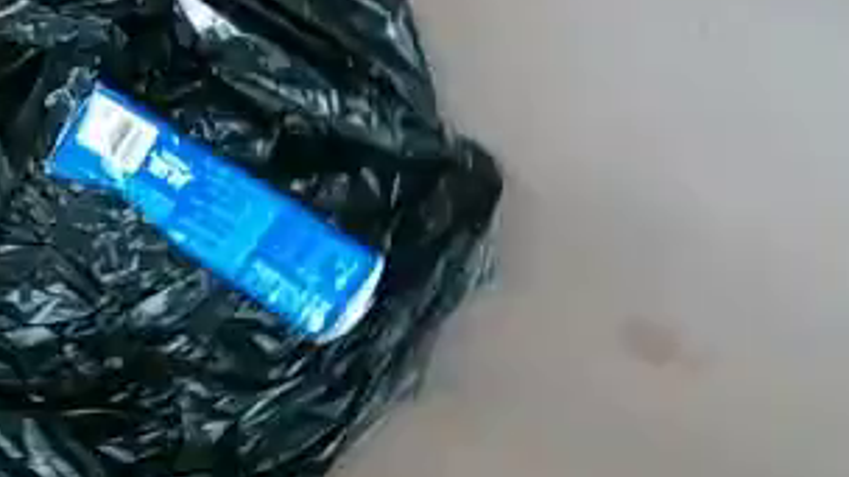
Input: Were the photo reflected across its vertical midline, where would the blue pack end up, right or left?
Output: right
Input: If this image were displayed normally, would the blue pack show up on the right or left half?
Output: left
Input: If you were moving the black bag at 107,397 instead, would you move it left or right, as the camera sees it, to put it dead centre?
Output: right
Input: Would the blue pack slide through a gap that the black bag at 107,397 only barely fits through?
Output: yes
